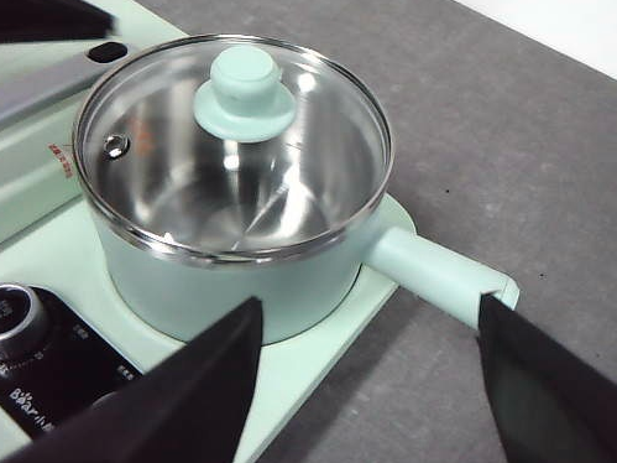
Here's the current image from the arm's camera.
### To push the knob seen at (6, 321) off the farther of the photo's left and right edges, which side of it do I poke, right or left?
left

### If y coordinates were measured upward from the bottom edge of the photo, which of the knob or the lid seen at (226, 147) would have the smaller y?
the knob

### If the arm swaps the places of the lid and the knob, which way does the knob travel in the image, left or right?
right

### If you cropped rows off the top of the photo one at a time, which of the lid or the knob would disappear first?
the lid

